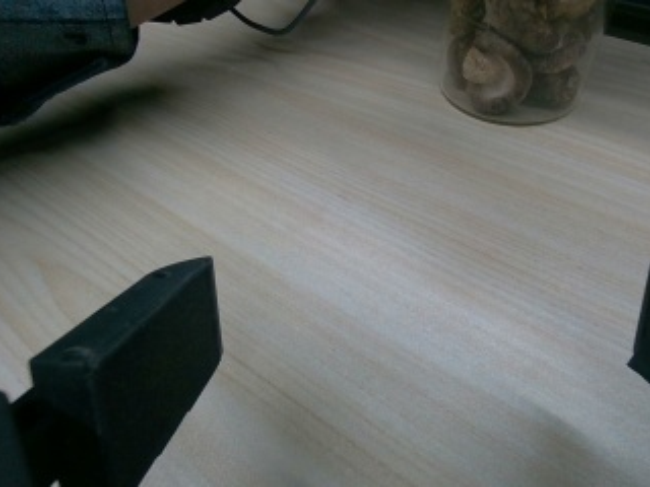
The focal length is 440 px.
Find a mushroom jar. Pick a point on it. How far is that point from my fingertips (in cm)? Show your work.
Where the fingertips would meet: pixel (420, 277), depth ≈ 11.2 cm
Mushroom jar: pixel (521, 41), depth ≈ 16.5 cm
Ahead = object depth - fingertip depth = 16.5 - 11.2 = 5.3 cm
Right of the fingertips ≈ 4.2 cm
Down from the fingertips ≈ -8.5 cm
Total distance = √(ahead² + right² + down²) = √(5.3² + 4.2² + (-8.5)²) = 10.9 cm
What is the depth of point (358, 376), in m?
0.12
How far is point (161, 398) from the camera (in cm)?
6.5
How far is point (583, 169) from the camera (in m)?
0.17
